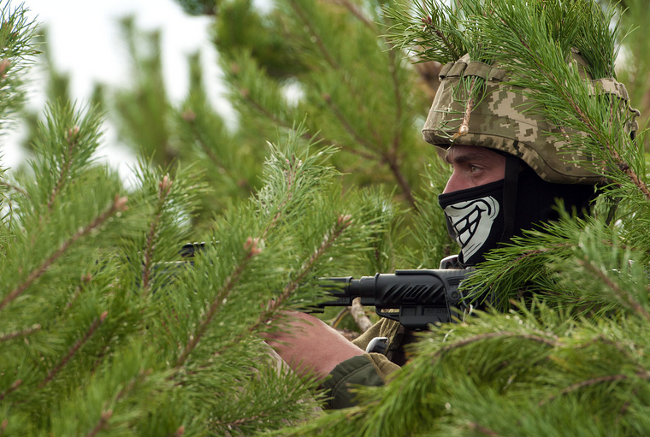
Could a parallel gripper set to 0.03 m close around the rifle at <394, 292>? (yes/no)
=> no
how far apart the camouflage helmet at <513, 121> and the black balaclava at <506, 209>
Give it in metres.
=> About 0.13 m apart.
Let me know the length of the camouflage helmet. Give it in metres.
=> About 0.29 m, I think.
